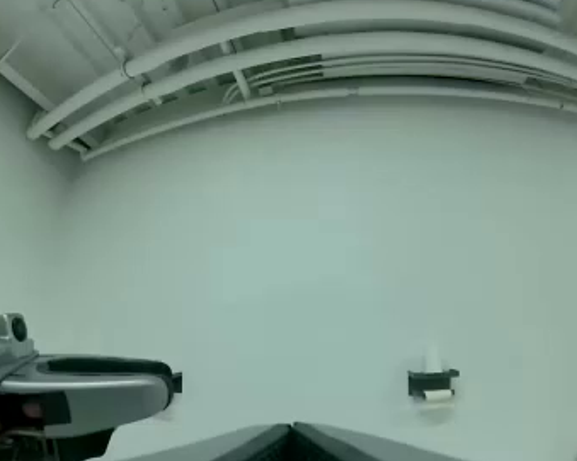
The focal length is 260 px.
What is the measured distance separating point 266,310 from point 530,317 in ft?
3.52

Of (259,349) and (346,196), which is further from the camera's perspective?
(346,196)

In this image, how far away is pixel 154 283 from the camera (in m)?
1.14

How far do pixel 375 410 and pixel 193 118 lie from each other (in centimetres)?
169.1

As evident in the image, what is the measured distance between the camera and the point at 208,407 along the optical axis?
2.791 ft

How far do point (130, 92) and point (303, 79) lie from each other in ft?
3.09

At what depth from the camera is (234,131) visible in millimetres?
1419

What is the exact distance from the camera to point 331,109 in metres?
1.35

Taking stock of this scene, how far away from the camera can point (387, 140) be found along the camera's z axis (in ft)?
3.93

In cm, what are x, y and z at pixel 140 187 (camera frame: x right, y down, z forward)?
(-85.6, -27.9, 142.4)

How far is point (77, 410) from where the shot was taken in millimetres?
128

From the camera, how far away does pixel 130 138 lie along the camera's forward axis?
1529 mm

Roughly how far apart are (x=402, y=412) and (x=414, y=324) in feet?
1.09

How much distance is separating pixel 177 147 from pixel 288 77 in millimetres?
723

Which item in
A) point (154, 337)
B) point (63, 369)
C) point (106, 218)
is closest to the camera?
point (63, 369)

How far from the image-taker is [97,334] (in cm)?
110.8

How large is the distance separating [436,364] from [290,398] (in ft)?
1.78

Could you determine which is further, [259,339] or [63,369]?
[259,339]

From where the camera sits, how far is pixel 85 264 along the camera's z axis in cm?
131.5

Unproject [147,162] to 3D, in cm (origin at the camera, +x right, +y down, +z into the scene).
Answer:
(-85.2, -44.6, 150.1)

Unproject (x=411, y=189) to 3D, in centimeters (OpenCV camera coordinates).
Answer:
(52.1, -19.2, 106.8)

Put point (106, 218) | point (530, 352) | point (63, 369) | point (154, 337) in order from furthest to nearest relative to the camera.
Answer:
1. point (106, 218)
2. point (154, 337)
3. point (530, 352)
4. point (63, 369)

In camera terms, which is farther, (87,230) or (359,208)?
(87,230)
